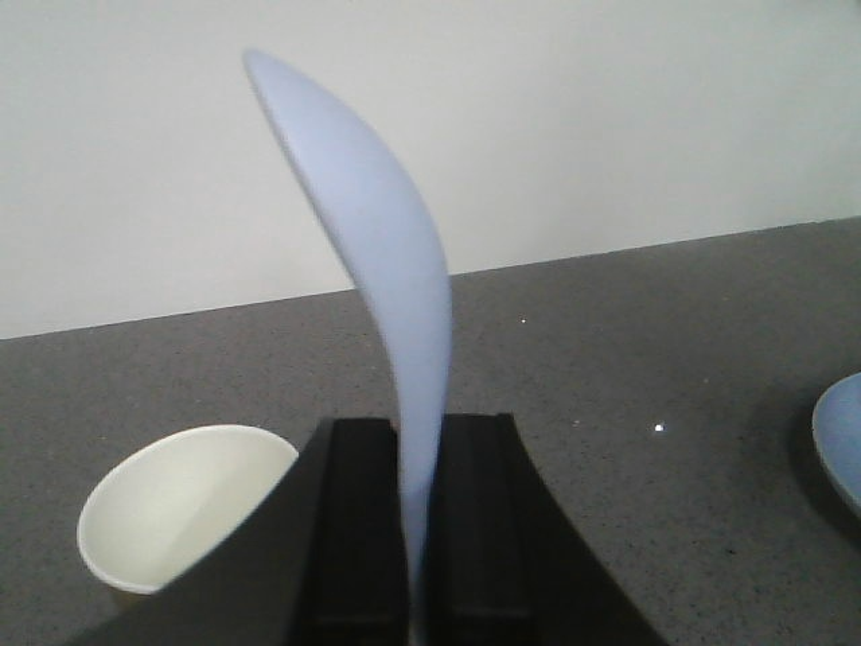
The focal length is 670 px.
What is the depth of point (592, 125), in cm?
69.0
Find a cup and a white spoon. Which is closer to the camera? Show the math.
Cup: at (176, 505), depth ≈ 31.3 cm
White spoon: at (384, 242), depth ≈ 9.0 cm
Depths: 9.0 < 31.3
Closer: white spoon
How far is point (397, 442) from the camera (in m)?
0.11
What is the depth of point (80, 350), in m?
0.62
